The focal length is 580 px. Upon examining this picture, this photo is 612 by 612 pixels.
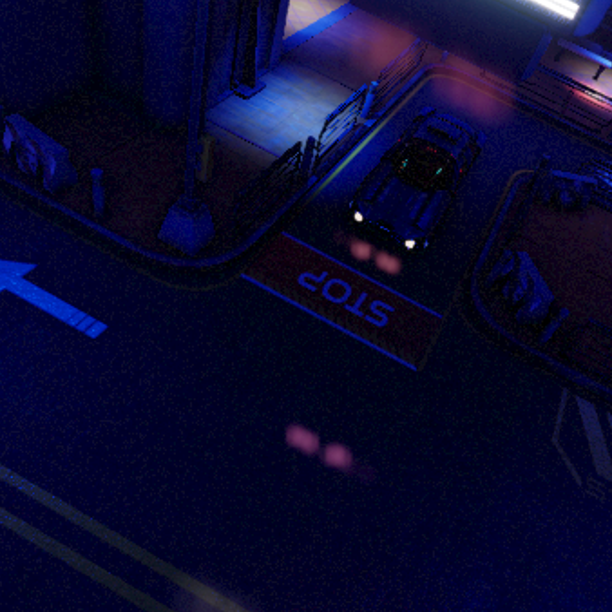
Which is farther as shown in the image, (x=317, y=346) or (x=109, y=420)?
(x=317, y=346)

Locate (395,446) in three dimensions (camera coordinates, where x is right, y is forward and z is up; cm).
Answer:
(165, 1024, -256)

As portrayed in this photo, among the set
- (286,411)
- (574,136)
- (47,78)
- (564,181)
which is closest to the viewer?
(286,411)

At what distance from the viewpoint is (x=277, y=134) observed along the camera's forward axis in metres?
15.8

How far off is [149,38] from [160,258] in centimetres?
516

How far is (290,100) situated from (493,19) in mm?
10599

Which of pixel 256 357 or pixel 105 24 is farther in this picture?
pixel 105 24

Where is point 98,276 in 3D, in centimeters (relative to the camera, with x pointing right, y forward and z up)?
(-389, 1146, 53)

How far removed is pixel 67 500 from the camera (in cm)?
851

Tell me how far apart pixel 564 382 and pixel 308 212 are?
7.09 meters

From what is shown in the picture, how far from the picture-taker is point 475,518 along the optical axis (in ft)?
31.4

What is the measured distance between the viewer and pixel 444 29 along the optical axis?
7535 millimetres

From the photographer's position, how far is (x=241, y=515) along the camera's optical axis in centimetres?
885

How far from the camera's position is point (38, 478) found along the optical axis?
8639 mm

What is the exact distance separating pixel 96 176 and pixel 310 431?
630 cm

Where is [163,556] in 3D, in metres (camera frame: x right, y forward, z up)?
(-1.98, 8.22, -3.58)

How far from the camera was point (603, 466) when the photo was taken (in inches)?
430

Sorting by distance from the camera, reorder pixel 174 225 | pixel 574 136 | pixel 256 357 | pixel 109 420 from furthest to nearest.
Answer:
pixel 574 136 > pixel 174 225 > pixel 256 357 > pixel 109 420

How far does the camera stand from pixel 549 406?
11661 mm

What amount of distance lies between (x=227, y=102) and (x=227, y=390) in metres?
9.23

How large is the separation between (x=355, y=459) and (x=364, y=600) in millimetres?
2323

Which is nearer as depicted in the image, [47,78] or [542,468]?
[542,468]

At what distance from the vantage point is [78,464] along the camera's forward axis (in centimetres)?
889
